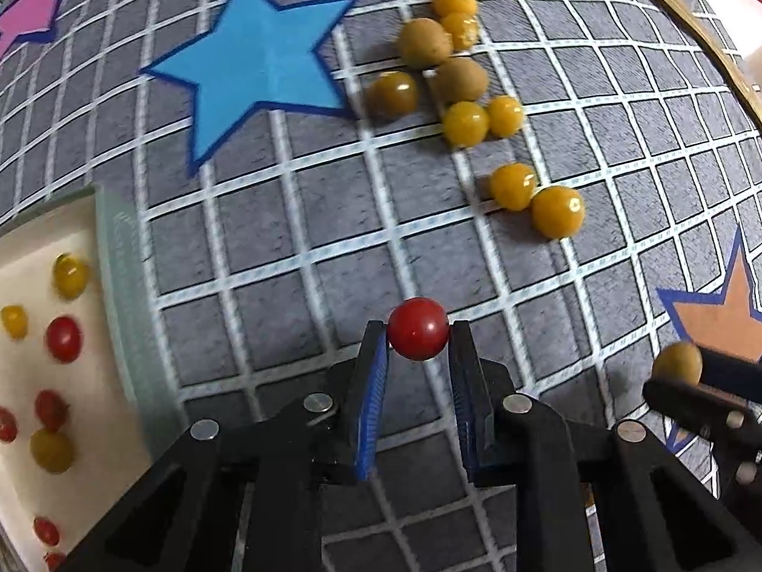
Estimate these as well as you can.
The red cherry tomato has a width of 1.9 centimetres.
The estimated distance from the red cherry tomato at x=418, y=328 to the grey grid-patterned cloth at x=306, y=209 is 7.6 centimetres.
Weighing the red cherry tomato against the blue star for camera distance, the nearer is the red cherry tomato.
